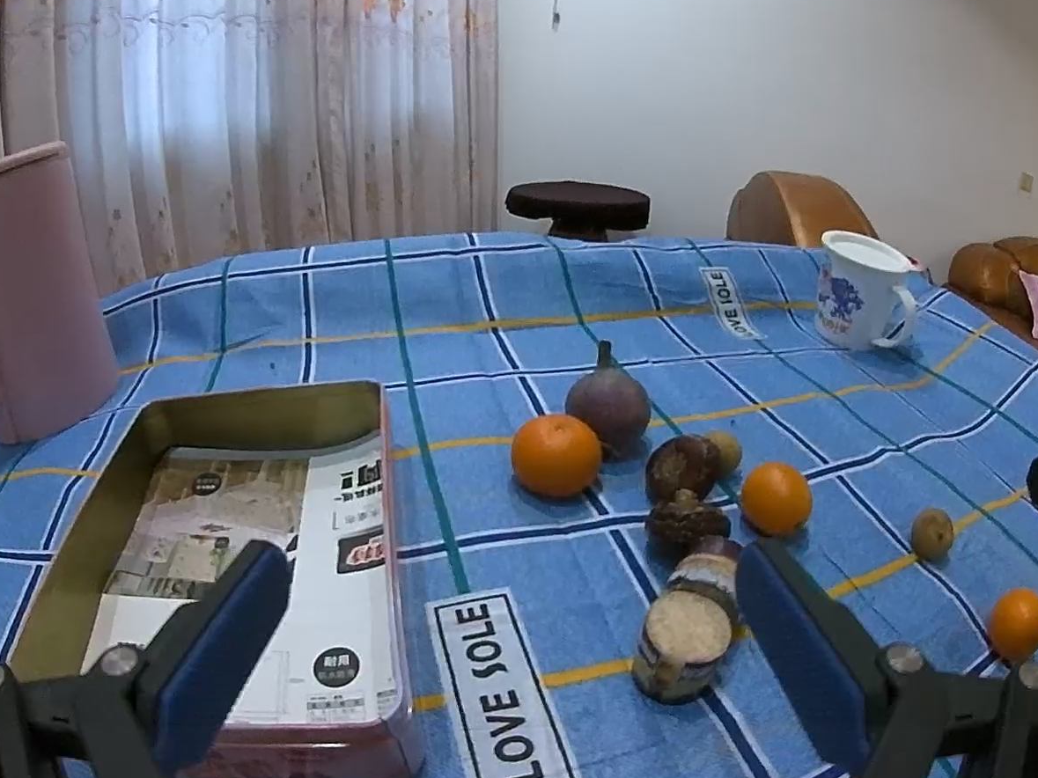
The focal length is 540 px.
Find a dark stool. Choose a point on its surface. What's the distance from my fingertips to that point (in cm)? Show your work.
Where the fingertips would meet: at (509, 531), depth ~ 13.1 cm
Dark stool: at (586, 212), depth ~ 203.4 cm
Ahead = object depth - fingertip depth = 203.4 - 13.1 = 190.3 cm
Right of the fingertips ~ 30.1 cm
Down from the fingertips ~ -74.3 cm
Distance = sqrt(ahead**2 + right**2 + down**2) = sqrt(190.3**2 + 30.1**2 + (-74.3)**2) = 206.5 cm
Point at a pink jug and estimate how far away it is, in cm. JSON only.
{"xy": [53, 296], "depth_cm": 28.7}
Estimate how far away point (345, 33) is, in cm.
129.9
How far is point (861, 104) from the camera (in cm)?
190.2
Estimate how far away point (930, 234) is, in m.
2.052
